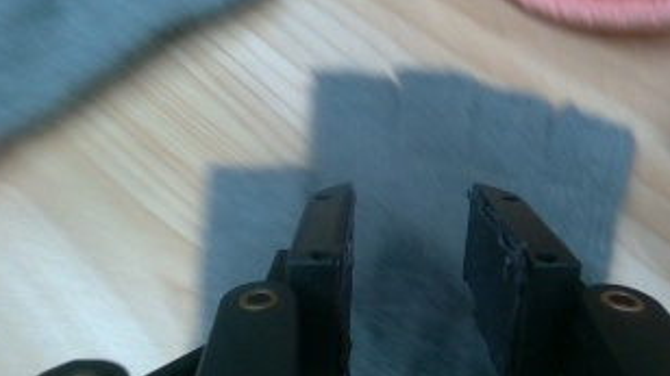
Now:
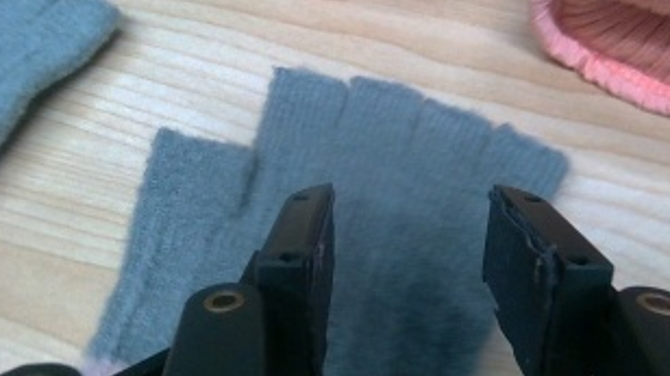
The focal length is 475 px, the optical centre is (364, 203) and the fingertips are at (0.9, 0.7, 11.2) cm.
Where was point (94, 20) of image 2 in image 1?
out of view
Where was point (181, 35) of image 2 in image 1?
[320, 13]
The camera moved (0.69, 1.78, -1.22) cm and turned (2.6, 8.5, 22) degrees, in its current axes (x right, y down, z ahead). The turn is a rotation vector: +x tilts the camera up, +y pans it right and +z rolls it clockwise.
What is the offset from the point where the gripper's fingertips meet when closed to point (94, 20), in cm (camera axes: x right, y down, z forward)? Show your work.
In image 1: out of view, so can't triangulate
Estimated depth ≈ 15.8 cm
Right of the camera ≈ -9.1 cm
Down from the camera ≈ -6.2 cm
From the fingertips = (right, down, depth) - fingertips = (-9.1, -6.2, 15.8) - (0.9, 0.7, 11.2) = (-10.0, -6.9, 4.6) cm
If I closed now, would that point be between the fingertips? no
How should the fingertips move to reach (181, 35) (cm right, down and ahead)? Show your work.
In image 1: (320, 13)
Lens distortion: small
Without the rotation = (320, 13) rotated by (-2.6, -8.5, -22) degrees = (184, 75)
Parallax in y = 75 - 35 = 40 px
Pixels from centre = 75 - 203 = -128 px
Depth = (focal length · move down - pixels from centre · move ahead) / parallax = (475 · 1.78 - (-128) · (-1.22)) / 40 = (845.5 - 156.16) / 40 = 689.34 / 40 = 17.2 cm
Right of the camera = (x - centre x) · depth / focal length = (181 - 364) · 17.2 / 475 = -6.6 cm
Down from the camera = (y - centre y) · depth / focal length = (35 - 203) · 17.2 / 475 = -6.1 cm
From the fingertips = (right, down, depth) - fingertips = (-6.6, -6.1, 17.2) - (0.9, 0.7, 11.2) = (-7.5, -6.8, 6.0) cm
If I closed now, would that point be between the fingertips? no
